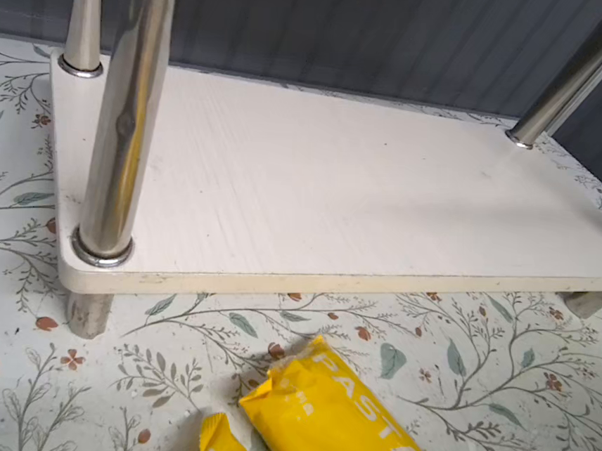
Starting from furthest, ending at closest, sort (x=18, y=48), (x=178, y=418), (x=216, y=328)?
(x=18, y=48)
(x=216, y=328)
(x=178, y=418)

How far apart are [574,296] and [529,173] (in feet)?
0.377

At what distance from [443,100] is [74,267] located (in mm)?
709

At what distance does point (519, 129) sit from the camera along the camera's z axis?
56.7 centimetres

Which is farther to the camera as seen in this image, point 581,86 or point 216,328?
point 581,86

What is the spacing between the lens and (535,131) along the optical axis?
0.564m

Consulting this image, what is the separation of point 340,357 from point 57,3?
0.425 metres

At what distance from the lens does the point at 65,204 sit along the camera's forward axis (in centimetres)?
22.5

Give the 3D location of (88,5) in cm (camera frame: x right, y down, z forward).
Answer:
(-13.5, -13.1, 28.5)

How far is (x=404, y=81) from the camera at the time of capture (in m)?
0.743

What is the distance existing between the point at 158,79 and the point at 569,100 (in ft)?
1.625

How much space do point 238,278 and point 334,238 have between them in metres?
0.079

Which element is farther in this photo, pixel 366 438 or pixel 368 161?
pixel 368 161

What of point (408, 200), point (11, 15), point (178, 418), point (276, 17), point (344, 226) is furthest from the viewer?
point (276, 17)

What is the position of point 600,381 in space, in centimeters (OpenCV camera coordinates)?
(23.8, 12.2, 44.3)

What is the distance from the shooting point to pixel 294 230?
11.54 inches

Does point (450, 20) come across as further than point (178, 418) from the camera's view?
Yes

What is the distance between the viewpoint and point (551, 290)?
0.398 meters

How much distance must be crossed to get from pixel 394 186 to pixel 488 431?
17.2cm

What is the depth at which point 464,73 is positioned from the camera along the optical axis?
784 mm

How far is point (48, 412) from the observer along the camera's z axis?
0.214 m

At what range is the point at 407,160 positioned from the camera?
0.424m

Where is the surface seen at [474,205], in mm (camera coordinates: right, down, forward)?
(132, -13, 416)
